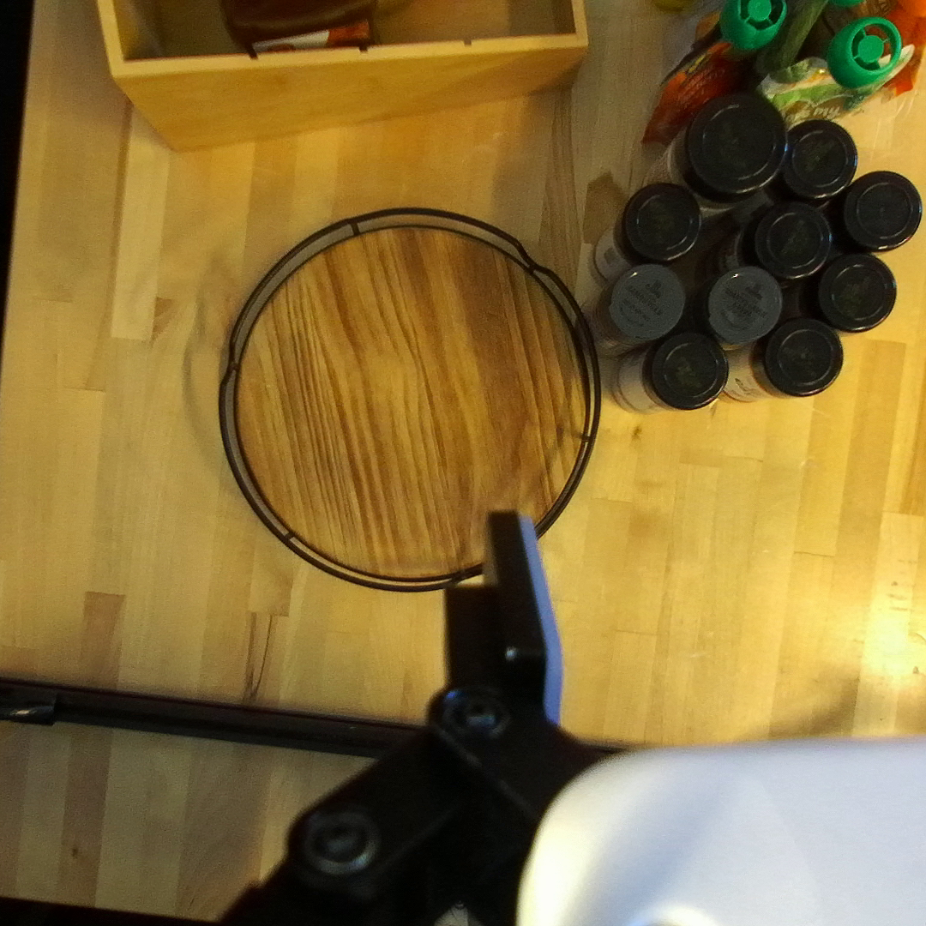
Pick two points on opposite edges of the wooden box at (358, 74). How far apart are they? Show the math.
Actual size ~ 28.3 cm
Edge pixels: (112, 74), (573, 74)
Apparent size = 573 - 112 = 461 px
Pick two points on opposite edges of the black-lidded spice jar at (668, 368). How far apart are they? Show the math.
Actual size ~ 3.9 cm
Edge pixels: (667, 338), (671, 409)
Apparent size = sqrt((671 - 667)**2 + (409 - 338)**2) = 71 px
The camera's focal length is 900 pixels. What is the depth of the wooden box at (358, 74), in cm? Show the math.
Distance = focal length * actual size / apparent size = 900 * 28.3 / 461 = 55.2 cm
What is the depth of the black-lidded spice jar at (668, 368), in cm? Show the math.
Distance = focal length * actual size / apparent size = 900 * 3.9 / 71 = 49.4 cm
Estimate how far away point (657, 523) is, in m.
0.613
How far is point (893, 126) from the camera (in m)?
0.597
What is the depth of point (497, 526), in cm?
13.6
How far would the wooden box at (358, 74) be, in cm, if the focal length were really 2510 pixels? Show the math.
Distance = focal length * actual size / apparent size = 2510 * 28.3 / 461 = 154.1 cm
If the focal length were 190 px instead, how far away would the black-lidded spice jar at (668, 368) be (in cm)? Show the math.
Distance = focal length * actual size / apparent size = 190 * 3.9 / 71 = 10.4 cm
